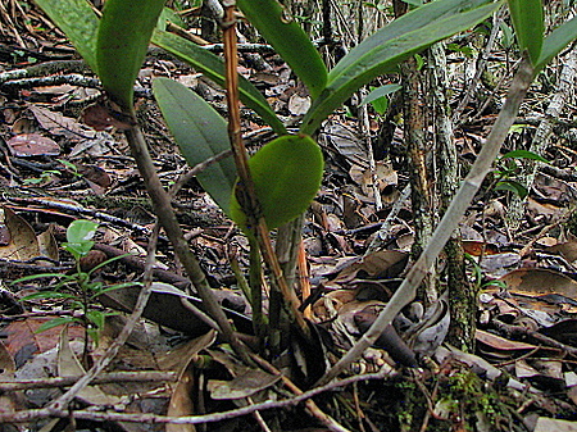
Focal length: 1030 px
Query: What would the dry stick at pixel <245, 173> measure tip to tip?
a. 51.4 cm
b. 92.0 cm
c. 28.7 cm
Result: c.
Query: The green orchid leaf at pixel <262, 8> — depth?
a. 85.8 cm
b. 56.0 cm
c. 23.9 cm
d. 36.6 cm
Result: a.
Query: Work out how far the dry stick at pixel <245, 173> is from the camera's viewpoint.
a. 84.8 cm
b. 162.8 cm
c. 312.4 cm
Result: a.
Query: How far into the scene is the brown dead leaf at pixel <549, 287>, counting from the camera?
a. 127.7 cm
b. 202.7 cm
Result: a.
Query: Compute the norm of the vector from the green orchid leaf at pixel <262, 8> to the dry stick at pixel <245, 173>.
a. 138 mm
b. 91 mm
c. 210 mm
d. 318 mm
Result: a.
